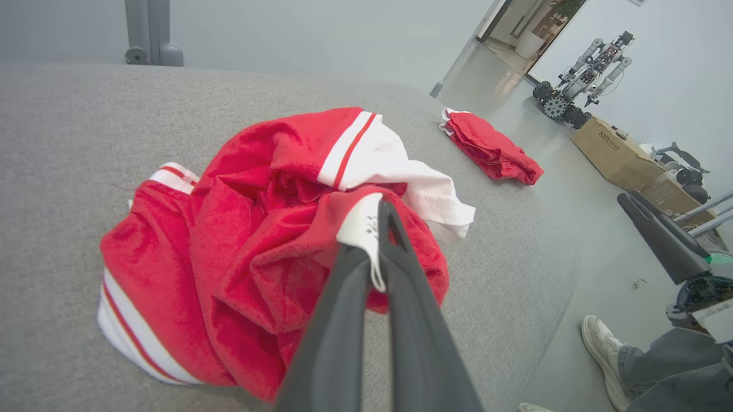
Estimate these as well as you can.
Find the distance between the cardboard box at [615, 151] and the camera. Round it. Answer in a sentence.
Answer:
The cardboard box at [615, 151] appears at a camera distance of 201 centimeters.
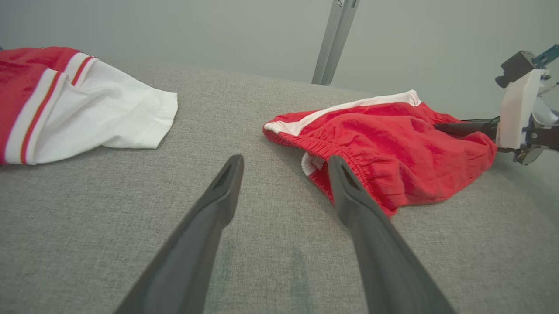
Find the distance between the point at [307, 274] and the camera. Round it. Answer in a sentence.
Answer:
The point at [307, 274] appears at a camera distance of 13 centimeters.
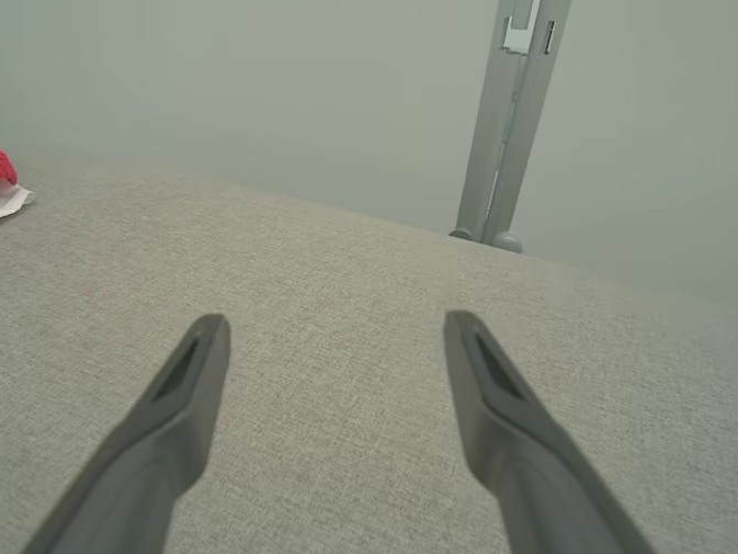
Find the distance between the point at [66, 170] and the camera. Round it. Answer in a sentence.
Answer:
The point at [66, 170] appears at a camera distance of 45 centimeters.
